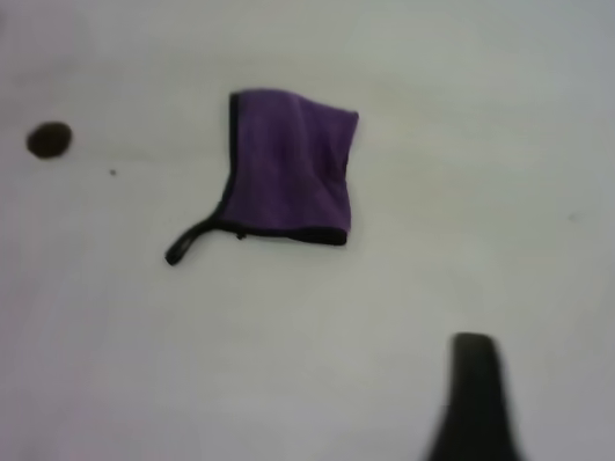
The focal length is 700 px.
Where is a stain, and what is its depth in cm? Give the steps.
Location: (50, 140)
Edge pixels: (27, 140), (71, 140)
Span in pixels = 71 - 27 = 44 px
Physical span ≈ 3.5 cm
Depth = focal length × physical span / span in pixels = 700 × 3.5 / 44 = 55.7 cm
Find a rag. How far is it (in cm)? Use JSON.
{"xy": [287, 166], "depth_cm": 57.3}
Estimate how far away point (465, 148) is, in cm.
60.5
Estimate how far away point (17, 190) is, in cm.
55.5
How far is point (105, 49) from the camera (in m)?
0.624
